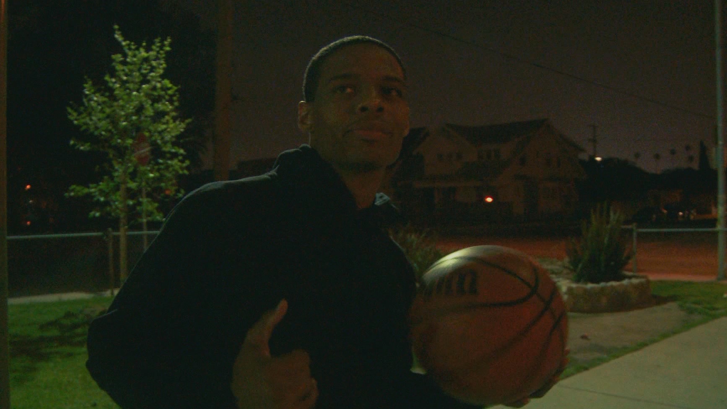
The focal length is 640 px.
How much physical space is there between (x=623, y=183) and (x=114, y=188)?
227 feet

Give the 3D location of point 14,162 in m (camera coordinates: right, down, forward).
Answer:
(-11.02, -1.31, 20.04)

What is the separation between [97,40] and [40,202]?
23.2 m

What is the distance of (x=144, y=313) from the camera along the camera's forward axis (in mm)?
1423

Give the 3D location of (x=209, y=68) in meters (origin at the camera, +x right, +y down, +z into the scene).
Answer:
(-5.51, -4.85, 22.71)

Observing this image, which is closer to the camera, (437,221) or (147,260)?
(147,260)

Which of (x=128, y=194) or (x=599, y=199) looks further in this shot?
(x=599, y=199)

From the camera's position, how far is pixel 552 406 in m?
5.15

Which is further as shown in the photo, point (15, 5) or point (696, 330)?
point (15, 5)

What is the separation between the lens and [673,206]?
61817 mm

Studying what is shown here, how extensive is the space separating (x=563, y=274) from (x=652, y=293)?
1.60m

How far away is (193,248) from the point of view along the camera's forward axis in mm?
1479

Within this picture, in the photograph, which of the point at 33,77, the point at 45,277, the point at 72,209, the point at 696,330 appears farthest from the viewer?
the point at 72,209

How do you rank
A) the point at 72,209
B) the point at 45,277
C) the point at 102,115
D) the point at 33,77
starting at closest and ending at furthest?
the point at 102,115, the point at 45,277, the point at 33,77, the point at 72,209

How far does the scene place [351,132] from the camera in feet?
5.84

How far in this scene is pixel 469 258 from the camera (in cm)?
212

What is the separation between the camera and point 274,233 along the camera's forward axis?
1.57 metres

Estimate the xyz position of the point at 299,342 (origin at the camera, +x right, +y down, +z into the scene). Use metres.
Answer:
(-0.15, 0.32, 1.49)

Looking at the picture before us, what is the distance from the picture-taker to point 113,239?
46.4 feet

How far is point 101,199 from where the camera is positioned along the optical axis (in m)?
9.86

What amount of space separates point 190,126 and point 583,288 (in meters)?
16.8

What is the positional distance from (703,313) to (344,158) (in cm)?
937

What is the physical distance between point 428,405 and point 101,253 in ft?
58.3
